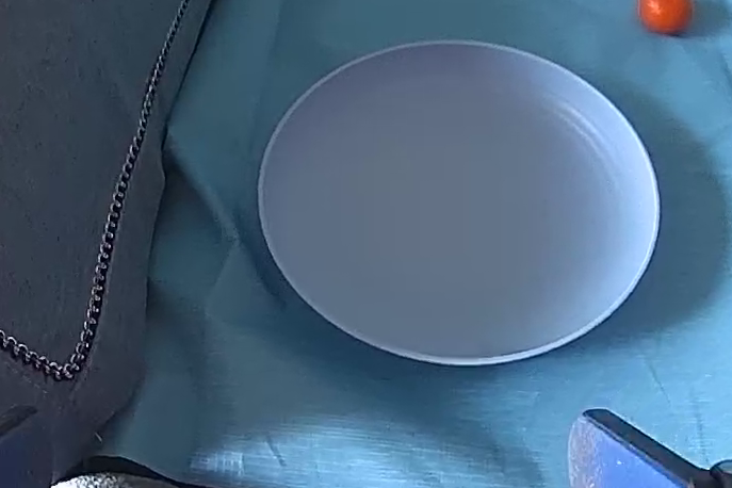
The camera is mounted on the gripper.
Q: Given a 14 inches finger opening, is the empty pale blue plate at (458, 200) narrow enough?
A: Yes
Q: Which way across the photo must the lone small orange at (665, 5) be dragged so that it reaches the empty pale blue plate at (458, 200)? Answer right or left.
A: Left
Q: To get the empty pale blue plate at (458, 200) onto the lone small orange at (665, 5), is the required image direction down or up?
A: Up
